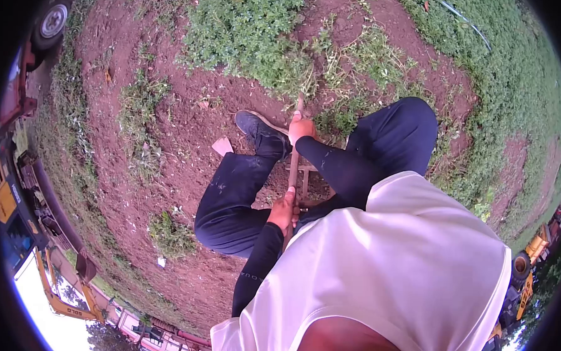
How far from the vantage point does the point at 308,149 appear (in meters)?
0.465

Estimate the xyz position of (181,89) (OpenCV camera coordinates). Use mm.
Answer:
(-439, -371, 699)

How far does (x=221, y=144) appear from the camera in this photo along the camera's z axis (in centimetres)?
80.0

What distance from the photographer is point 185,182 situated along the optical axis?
3.168 ft

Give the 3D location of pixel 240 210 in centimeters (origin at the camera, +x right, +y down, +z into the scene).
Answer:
(-11.4, 10.0, 53.0)

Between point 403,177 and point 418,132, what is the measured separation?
0.447 ft

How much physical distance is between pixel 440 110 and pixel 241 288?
1.036 metres

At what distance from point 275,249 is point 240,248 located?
167 mm

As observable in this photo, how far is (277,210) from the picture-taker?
479 millimetres

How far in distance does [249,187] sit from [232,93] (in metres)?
0.389

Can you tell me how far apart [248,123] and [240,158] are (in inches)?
5.37

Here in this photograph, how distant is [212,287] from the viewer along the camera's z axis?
1744 millimetres

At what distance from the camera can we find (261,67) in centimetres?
56.3

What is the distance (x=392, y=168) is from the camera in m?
0.346

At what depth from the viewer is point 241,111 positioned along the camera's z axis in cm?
69.1

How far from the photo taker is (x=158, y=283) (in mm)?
2266

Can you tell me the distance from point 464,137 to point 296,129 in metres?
0.995

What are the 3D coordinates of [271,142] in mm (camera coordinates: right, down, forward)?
(-30, -116, 662)
